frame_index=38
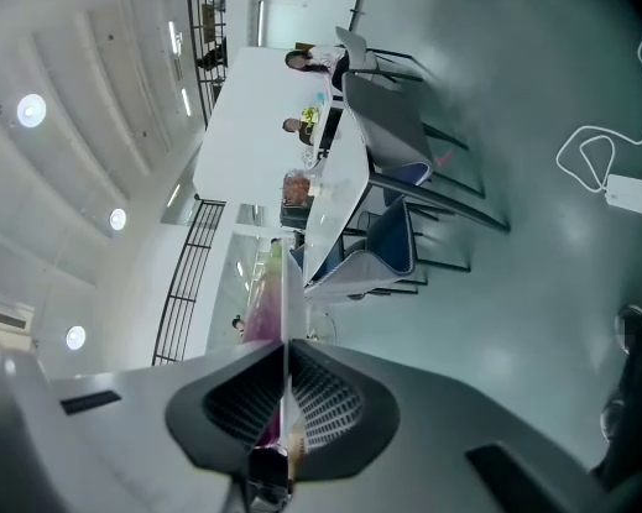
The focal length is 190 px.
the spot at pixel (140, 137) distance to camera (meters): 3.54
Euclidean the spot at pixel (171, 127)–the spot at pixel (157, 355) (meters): 7.56
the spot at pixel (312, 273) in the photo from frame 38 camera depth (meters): 1.18
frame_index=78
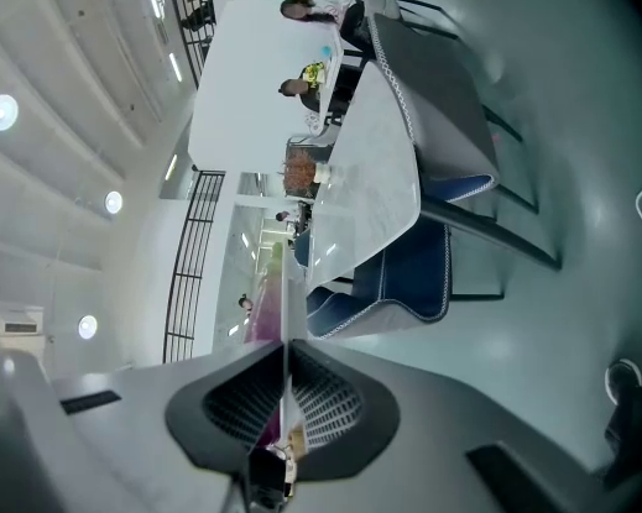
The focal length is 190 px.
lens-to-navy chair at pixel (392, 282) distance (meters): 0.87
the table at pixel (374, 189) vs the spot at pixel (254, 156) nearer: table at pixel (374, 189)
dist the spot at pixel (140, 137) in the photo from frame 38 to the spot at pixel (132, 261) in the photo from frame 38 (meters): 3.94
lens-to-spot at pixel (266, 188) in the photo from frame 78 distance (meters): 7.27
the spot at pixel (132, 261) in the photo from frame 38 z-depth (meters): 3.52
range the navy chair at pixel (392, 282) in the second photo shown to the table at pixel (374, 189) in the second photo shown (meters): 0.55
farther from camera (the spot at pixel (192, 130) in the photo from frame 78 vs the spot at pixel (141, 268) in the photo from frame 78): spot at pixel (141, 268) in the photo from frame 78
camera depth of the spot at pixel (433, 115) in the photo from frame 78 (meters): 0.25
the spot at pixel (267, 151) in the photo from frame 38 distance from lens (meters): 3.45
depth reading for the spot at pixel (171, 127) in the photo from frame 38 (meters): 4.69
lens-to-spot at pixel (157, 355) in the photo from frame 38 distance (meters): 3.00
